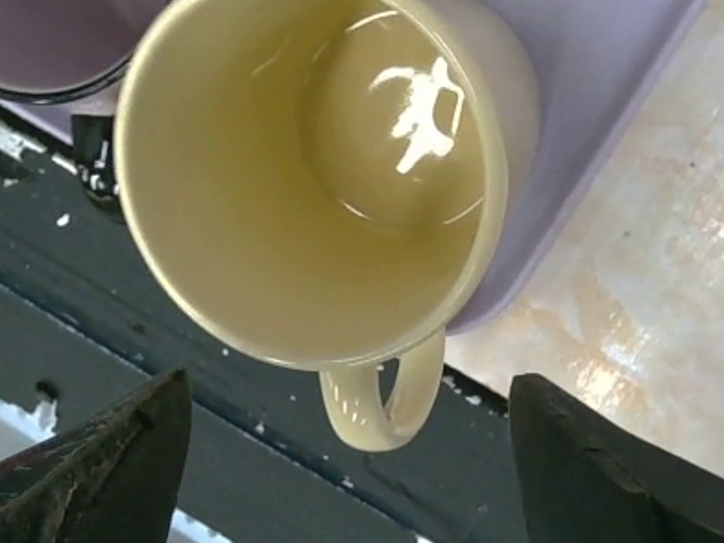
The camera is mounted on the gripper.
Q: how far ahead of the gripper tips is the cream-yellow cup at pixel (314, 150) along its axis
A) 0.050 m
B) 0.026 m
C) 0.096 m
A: C) 0.096 m
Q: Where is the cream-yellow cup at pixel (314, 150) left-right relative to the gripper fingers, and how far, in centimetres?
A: Left 1.3 cm
